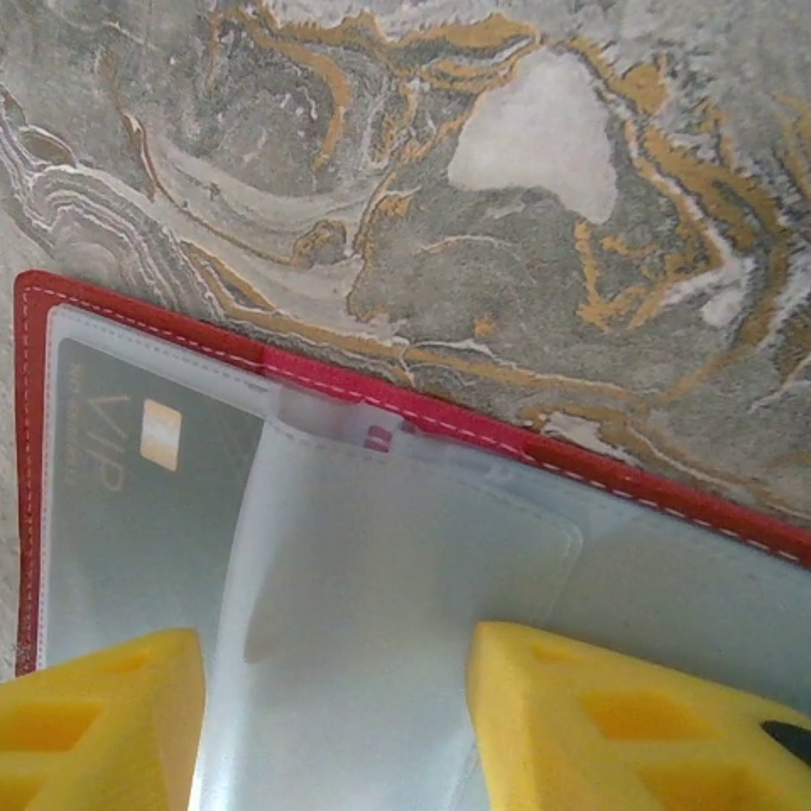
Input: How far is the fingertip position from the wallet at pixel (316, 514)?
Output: about 0.8 in
